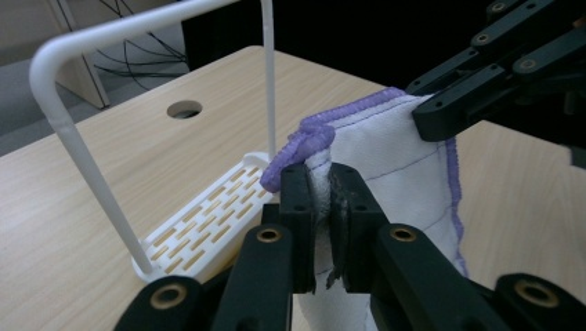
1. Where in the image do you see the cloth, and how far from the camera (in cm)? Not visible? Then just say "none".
(387, 159), 12.9 cm
